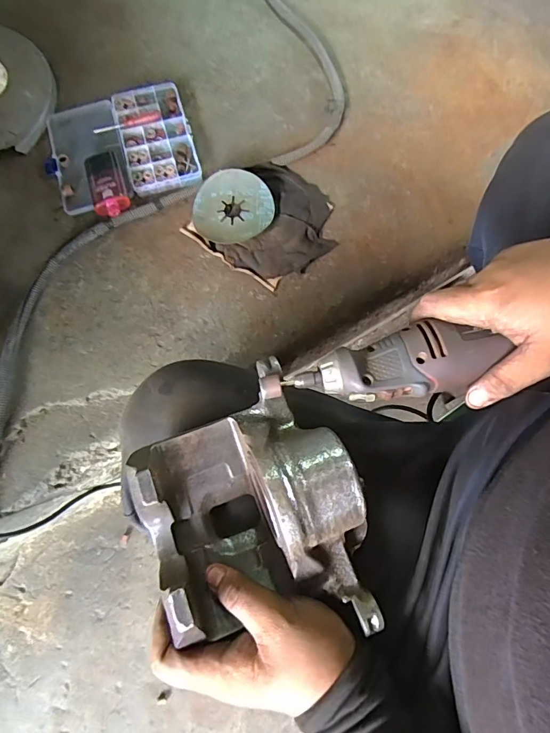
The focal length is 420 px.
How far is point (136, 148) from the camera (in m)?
0.59
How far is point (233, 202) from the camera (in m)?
0.56
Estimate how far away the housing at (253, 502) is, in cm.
25.5
